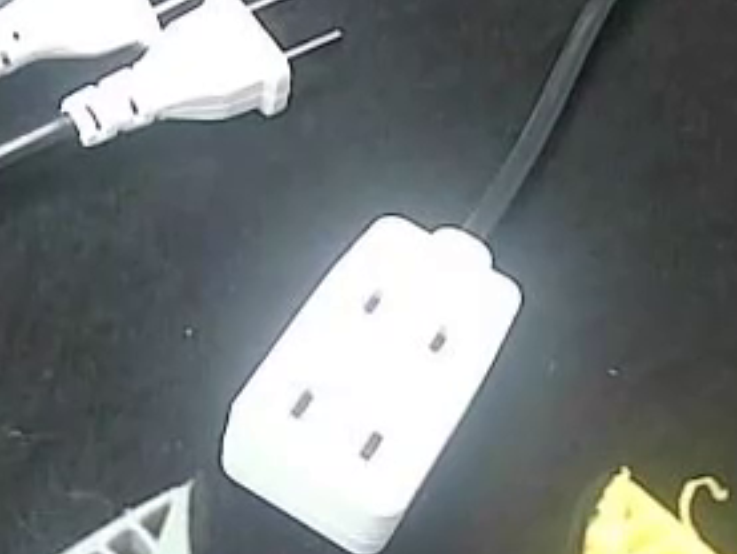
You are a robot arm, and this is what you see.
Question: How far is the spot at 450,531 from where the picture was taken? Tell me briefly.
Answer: 192 mm from the camera.

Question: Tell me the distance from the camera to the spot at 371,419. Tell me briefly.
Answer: 176 mm.

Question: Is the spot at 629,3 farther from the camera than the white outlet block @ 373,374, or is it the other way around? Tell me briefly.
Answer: Looks like the spot at 629,3.

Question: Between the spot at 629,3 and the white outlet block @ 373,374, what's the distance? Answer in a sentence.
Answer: That's roughly 118 mm.

